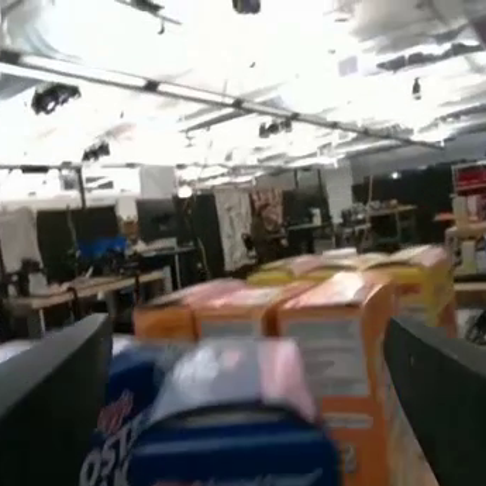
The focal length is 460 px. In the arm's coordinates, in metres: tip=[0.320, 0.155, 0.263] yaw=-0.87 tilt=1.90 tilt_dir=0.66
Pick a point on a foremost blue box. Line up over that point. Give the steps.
Foremost blue box: pixel (233, 450)
Where the gripper would land: (260, 380)
Gap right in the image ≈ -0.008 m
Gap up in the image ≈ -0.019 m
Image right, in the arm's axes = (cos(yaw), sin(yaw)) = (cos(-0.87), sin(-0.87)) = (0.645, -0.764)
Image up, in the arm's axes = (-sin(yaw), cos(yaw)) = (0.764, 0.645)
Move = gap right * image right + gap up * image up = -0.008 * (0.645, -0.764) + (-0.019) * (0.764, 0.645) = (-0.020, -0.006) m
Target = tip + move = (0.320, 0.155) + (-0.020, -0.006) = (0.300, 0.149) m
Length of the move = sqrt((-0.020)^2 + (-0.006)^2) = 0.021 m
Lined up to begin with (within 0.02 m)? 0.021 >= 0.02, so no
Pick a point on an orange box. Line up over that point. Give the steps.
Orange box: pixel (164, 316)
Where the gripper would land: (260, 380)
Gap right in the image ≈ -0.040 m
Gap up in the image ≈ 0.145 m
Image right, in the arm's axes = (cos(yaw), sin(yaw)) = (cos(-0.87), sin(-0.87)) = (0.645, -0.764)
Image up, in the arm's axes = (-sin(yaw), cos(yaw)) = (0.764, 0.645)
Move = gap right * image right + gap up * image up = -0.040 * (0.645, -0.764) + 0.145 * (0.764, 0.645) = (0.085, 0.124) m
Target = tip + move = (0.320, 0.155) + (0.085, 0.124) = (0.405, 0.279) m
Length of the move = sqrt(0.085^2 + 0.124^2) = 0.150 m
Lined up to begin with (within 0.02 m)? 0.150 >= 0.02, so no
